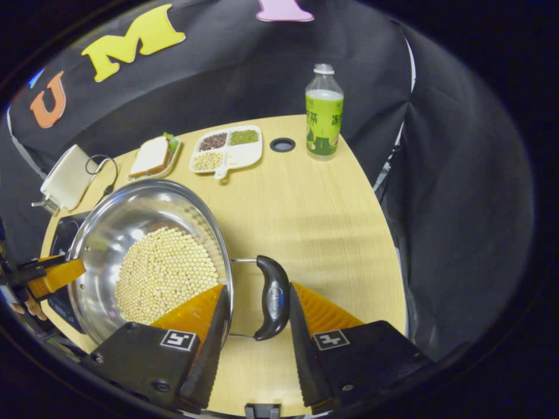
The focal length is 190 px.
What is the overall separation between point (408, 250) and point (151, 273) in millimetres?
1025

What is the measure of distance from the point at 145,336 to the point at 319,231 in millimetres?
259

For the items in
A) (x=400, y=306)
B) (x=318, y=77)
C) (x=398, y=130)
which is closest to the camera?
(x=400, y=306)

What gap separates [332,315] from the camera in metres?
0.09

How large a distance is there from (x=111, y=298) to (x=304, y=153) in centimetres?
47.4

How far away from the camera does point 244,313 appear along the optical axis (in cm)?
21.3

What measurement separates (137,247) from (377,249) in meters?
0.36

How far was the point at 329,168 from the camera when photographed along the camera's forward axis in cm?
34.8

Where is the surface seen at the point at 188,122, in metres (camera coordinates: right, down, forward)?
(-0.315, -0.362, 0.554)

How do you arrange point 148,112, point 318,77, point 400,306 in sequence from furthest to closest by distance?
point 148,112, point 318,77, point 400,306

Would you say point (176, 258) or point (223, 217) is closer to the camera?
point (176, 258)

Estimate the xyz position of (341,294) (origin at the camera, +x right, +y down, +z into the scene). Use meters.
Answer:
(0.087, 0.127, 0.220)

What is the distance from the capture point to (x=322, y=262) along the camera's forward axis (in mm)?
249

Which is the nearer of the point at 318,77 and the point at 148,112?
the point at 318,77

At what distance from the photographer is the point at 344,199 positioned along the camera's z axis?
1.002ft

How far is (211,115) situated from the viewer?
0.56 m

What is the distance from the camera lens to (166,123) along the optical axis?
0.52 meters

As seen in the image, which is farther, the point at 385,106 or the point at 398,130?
the point at 398,130

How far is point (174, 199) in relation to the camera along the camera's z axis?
20.6 centimetres

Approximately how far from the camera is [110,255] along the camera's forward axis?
0.662 feet

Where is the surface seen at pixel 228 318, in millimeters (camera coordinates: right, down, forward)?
(-34, 90, 112)

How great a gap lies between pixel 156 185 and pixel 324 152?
11.50 inches

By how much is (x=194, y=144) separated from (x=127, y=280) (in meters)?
0.41
